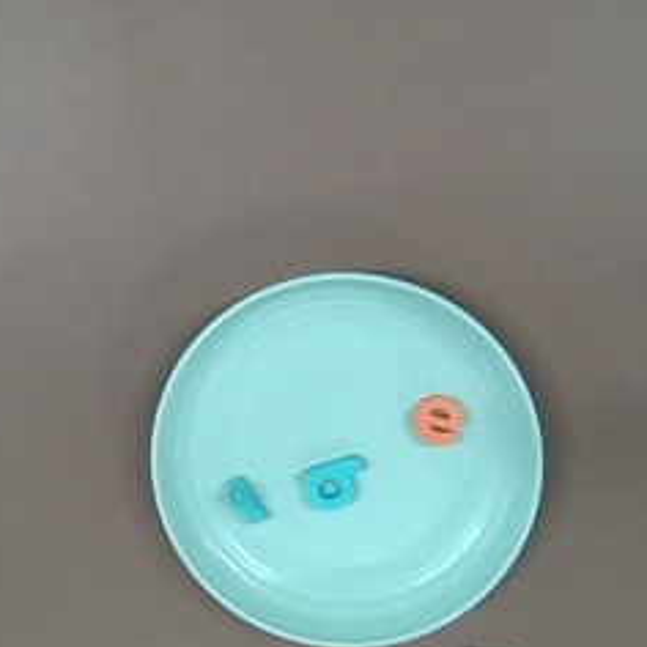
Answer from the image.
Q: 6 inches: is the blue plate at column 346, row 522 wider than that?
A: yes
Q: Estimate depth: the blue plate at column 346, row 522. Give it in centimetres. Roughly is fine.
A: 56
